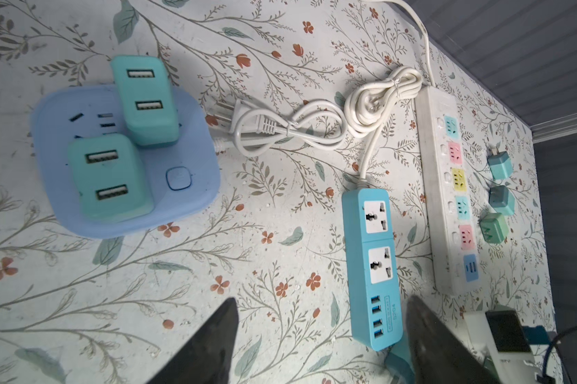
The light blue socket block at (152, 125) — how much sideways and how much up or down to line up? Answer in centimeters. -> left 9.6 centimeters, then up 5.3 centimeters
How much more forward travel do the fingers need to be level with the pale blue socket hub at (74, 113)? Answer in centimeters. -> 9.0 centimeters
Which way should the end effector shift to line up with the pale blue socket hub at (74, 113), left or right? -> left
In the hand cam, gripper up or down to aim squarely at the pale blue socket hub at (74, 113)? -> up
